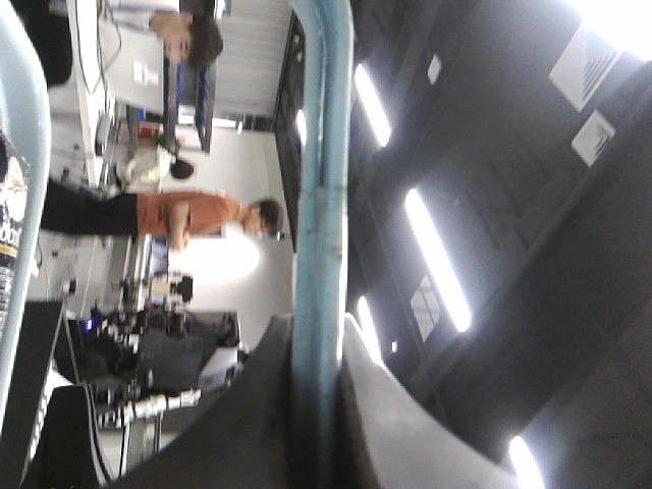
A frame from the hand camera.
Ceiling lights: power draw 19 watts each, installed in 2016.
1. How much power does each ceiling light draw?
Each ceiling light draws 19 watts.
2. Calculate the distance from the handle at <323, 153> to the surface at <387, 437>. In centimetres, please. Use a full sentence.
The actual distance between the handle at <323, 153> and the surface at <387, 437> is close to 5.1 cm.
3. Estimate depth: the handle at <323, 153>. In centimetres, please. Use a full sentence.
The z-distance from the camera to the handle at <323, 153> is 9.5 cm.
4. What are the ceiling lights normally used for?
They are used to light up the room.
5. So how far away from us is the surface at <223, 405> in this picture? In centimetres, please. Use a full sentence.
The surface at <223, 405> is at a depth of 7.7 cm.
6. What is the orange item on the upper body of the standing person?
A shirt
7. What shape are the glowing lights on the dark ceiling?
Long, narrow strips
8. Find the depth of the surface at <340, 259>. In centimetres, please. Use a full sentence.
In this image, the depth of the surface at <340, 259> is roughly 9.3 cm.
